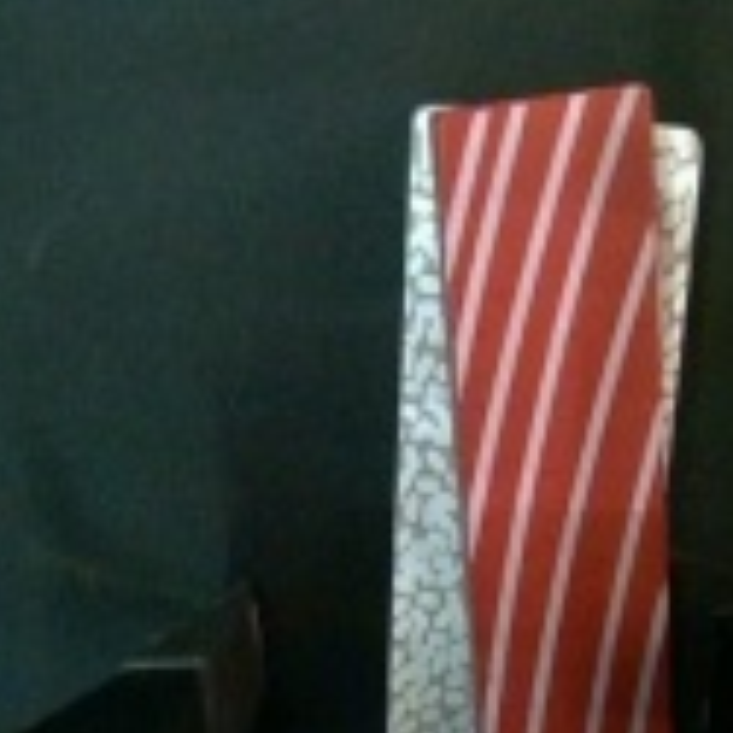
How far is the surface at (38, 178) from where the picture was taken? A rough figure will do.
15cm.
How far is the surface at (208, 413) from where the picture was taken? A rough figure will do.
15cm.
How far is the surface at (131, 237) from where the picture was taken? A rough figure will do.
15cm.
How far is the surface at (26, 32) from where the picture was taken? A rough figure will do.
14cm.
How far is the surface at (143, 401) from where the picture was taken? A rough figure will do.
15cm.
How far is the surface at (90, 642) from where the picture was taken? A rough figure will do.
16cm.
